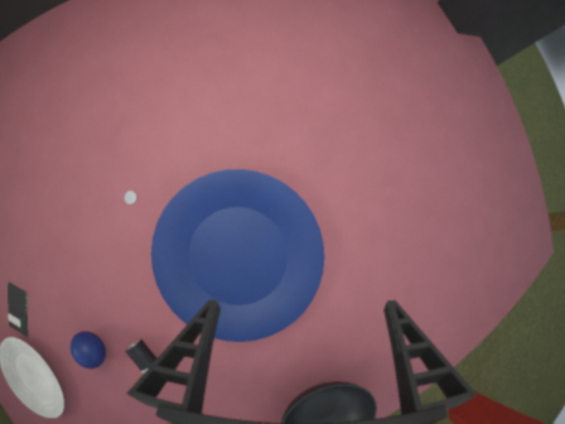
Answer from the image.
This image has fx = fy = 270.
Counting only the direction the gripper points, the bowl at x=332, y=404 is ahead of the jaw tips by two centimetres.
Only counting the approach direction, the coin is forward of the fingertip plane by nineteen centimetres.
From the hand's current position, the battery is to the left.
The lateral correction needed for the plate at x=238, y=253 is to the left.
